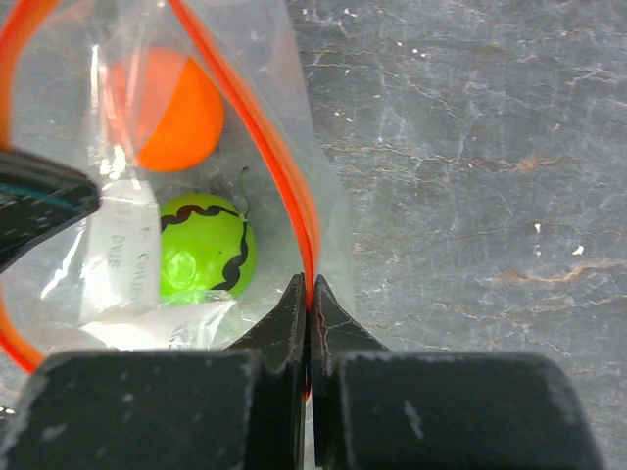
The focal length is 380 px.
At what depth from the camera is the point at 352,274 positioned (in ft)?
1.08

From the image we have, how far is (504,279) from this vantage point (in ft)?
1.12

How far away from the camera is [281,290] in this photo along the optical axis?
1.077 ft

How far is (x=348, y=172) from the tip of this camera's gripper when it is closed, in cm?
17.9

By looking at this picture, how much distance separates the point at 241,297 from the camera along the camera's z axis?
1.073 feet

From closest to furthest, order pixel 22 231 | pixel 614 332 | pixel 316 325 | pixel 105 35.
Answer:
pixel 316 325 → pixel 22 231 → pixel 105 35 → pixel 614 332

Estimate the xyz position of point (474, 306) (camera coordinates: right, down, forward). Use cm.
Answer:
(14.6, 6.4, 34.5)

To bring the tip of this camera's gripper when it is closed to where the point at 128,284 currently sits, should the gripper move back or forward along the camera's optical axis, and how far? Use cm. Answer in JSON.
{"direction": "forward", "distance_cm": 5.8}

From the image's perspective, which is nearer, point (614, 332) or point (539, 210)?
point (539, 210)

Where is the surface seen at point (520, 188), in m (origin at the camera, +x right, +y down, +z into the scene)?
(0.178, -0.041, 0.325)

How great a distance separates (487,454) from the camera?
0.096ft

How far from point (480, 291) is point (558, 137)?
146 mm

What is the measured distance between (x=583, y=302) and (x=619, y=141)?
146 mm

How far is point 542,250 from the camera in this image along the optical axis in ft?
1.11

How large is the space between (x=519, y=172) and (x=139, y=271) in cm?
30.2

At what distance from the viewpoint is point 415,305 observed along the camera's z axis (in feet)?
1.12

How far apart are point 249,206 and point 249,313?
0.09 meters

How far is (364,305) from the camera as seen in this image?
1.106ft

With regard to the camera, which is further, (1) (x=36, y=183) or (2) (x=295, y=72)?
(2) (x=295, y=72)

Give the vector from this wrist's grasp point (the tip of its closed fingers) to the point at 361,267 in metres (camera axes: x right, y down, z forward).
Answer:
(0.043, 0.010, 0.180)

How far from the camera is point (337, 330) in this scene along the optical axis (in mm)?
91

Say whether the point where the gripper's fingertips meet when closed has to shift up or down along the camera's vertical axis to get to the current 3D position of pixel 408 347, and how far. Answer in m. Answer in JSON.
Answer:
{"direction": "down", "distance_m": 0.085}

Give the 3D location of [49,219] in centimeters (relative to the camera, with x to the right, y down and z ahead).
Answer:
(-8.8, -0.5, 12.6)

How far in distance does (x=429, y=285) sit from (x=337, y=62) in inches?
7.93

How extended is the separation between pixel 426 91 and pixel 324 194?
0.12 metres

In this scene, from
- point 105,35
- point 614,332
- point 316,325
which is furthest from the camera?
point 614,332
